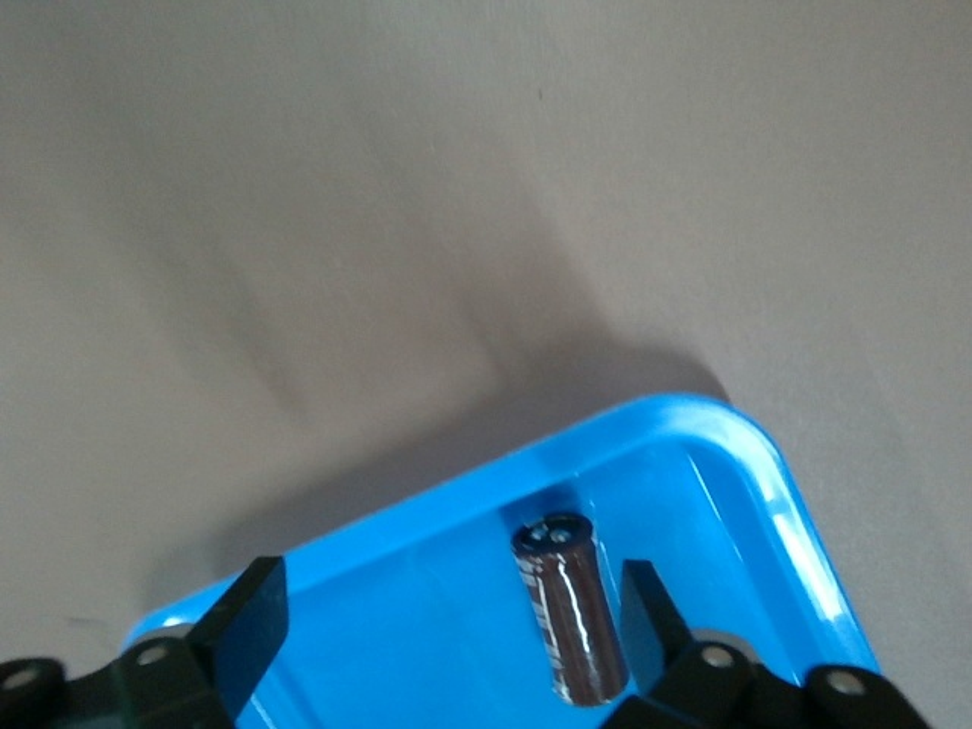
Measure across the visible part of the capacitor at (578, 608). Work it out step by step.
True size ≈ 2.5 cm
Endpoints: (537, 619), (606, 602)
Size in pixels = √((606 - 537)² + (619 - 602)²) = 71 px
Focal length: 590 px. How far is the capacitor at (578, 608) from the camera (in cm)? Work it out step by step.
Depth = focal length · true size / size in pixels = 590 · 2.5 / 71 = 20.8 cm
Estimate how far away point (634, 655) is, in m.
0.137
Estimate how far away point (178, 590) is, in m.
0.254
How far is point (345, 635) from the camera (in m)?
0.244
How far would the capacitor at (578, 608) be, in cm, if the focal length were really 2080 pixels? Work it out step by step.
Depth = focal length · true size / size in pixels = 2080 · 2.5 / 71 = 73.2 cm
